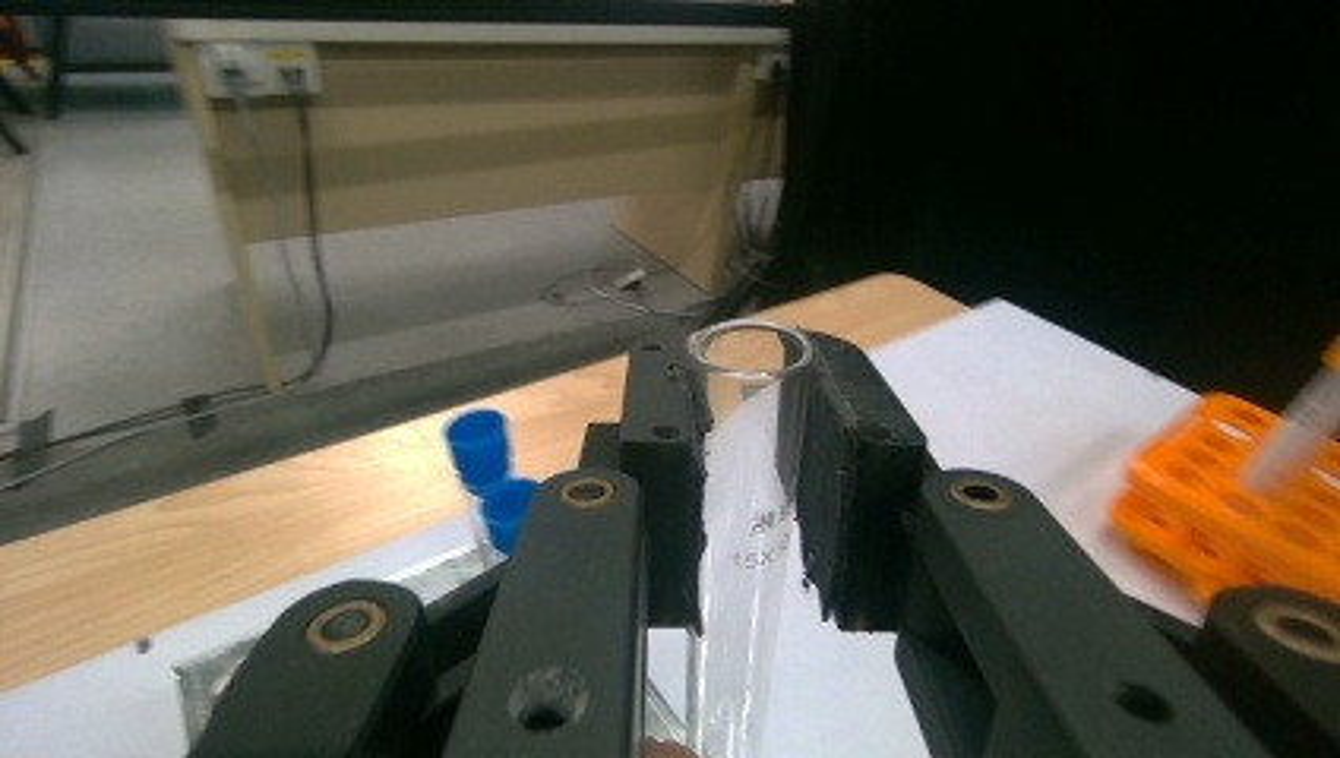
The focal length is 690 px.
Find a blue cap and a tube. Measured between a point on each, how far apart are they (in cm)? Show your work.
Blue cap: pixel (475, 431), depth ≈ 17.7 cm
Tube: pixel (737, 598), depth ≈ 9.6 cm
Difference in the image plane ≈ 6.2 cm
Depth difference = 17.7 − 9.6 = 8.1 cm
Total distance = √(difference in the image plane² + depth difference²) = √(6.2² + 8.1²) = 10.2 cm
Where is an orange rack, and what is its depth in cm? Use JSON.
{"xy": [1234, 538], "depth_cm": 29.7}
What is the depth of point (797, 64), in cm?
133.3
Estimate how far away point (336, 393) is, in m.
1.472
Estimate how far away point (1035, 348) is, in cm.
50.6
